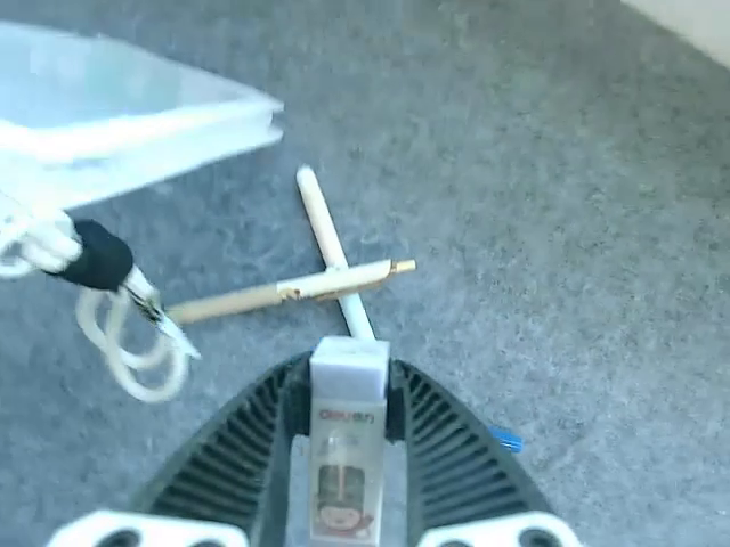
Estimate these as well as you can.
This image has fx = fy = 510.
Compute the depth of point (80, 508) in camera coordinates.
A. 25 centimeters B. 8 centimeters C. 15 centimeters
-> A. 25 centimeters
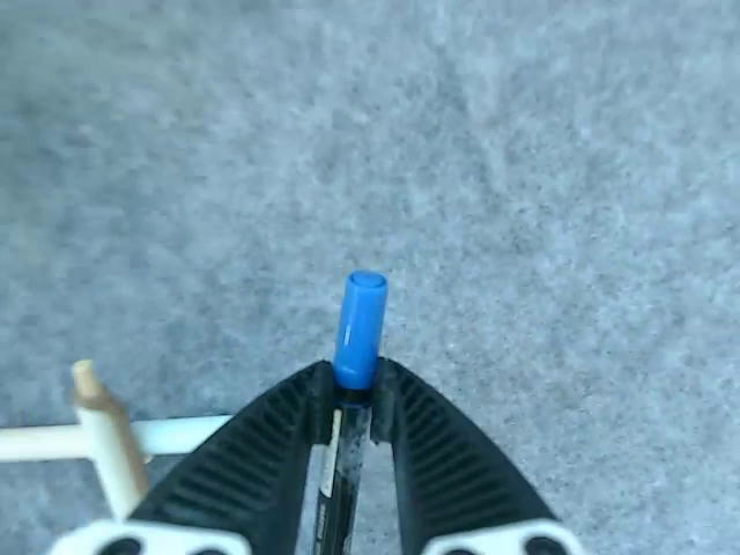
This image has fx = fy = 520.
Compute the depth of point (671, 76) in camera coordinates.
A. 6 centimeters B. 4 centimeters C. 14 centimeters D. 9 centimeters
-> C. 14 centimeters
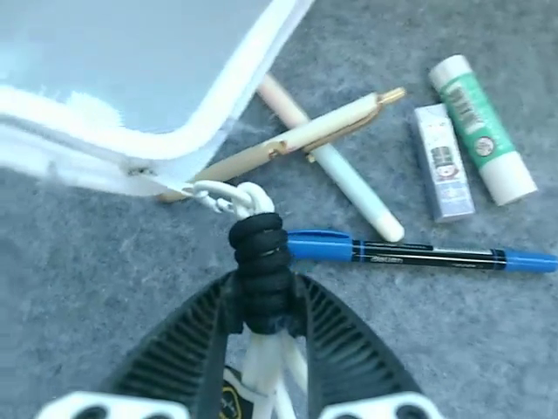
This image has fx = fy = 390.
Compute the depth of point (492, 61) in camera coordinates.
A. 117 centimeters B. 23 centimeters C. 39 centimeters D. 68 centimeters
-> B. 23 centimeters
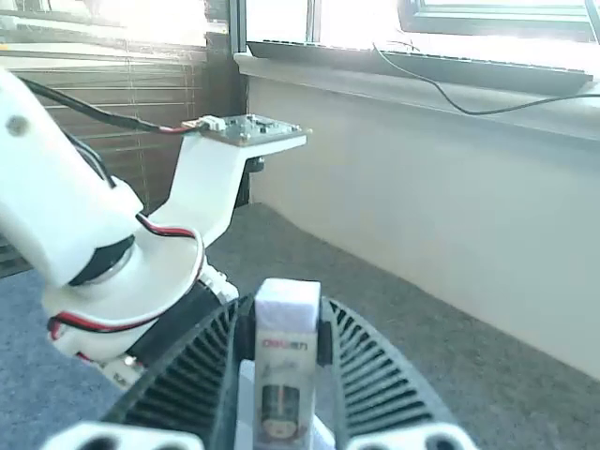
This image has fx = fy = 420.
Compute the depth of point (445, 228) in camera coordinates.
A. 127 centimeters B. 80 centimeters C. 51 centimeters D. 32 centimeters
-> C. 51 centimeters
